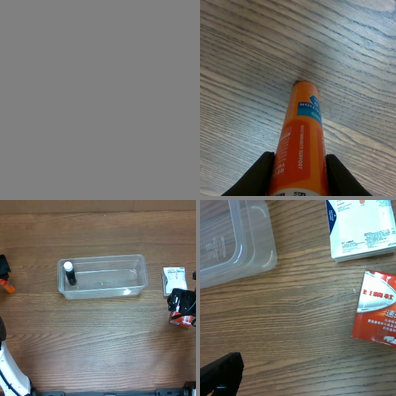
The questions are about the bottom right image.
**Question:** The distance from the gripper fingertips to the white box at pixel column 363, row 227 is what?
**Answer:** 17.1 centimetres

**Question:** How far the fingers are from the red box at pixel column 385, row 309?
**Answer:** 13.9 centimetres

